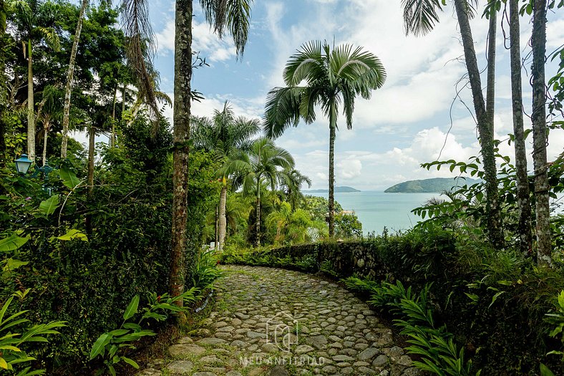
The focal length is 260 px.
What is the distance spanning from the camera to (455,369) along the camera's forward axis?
2.18 metres

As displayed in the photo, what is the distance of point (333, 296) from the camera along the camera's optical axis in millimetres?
5023

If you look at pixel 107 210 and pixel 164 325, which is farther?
pixel 164 325

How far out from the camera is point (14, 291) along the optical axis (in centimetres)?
196

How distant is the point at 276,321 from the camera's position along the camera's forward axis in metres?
3.86

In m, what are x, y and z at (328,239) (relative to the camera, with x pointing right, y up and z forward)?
(1.31, -1.44, 7.19)

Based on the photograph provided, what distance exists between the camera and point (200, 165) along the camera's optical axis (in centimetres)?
437

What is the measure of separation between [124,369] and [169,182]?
2256 millimetres

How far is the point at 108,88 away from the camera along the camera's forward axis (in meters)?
17.9

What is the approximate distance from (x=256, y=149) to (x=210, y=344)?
13.3 meters

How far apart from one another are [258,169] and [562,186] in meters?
13.9

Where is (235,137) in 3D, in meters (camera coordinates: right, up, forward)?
(-3.16, 3.43, 17.62)

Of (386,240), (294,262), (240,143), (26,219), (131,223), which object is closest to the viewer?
(26,219)

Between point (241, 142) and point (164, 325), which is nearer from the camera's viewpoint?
point (164, 325)

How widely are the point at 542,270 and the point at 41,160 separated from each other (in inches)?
834

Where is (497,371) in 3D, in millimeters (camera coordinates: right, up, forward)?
(1662, -1416, 1989)

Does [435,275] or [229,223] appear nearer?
[435,275]

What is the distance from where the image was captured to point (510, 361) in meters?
1.91

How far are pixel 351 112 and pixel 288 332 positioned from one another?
27.1 feet

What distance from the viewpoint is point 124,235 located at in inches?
103

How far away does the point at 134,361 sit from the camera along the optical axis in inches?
102

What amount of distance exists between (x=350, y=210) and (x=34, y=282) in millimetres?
18113

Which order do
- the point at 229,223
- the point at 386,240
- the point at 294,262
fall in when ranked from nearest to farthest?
the point at 386,240, the point at 294,262, the point at 229,223
